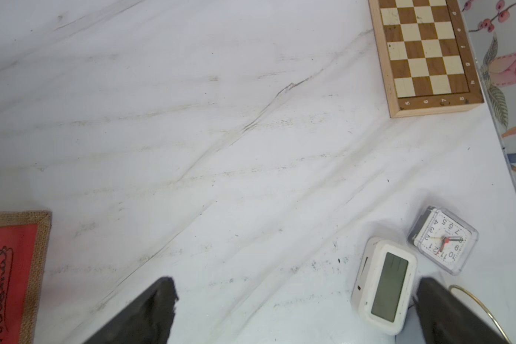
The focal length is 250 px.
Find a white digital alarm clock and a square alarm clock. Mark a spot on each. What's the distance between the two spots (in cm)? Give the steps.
White digital alarm clock: pixel (387, 268), depth ≈ 28.3 cm
Square alarm clock: pixel (444, 237), depth ≈ 29.9 cm
Offset across the image ≈ 7.9 cm
Depth offset = 29.9 − 28.3 = 1.6 cm
Distance = √(offset across the image² + depth offset²) = √(7.9² + 1.6²) = 8.1 cm
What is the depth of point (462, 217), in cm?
33.5
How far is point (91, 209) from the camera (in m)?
0.301
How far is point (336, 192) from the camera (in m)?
0.328
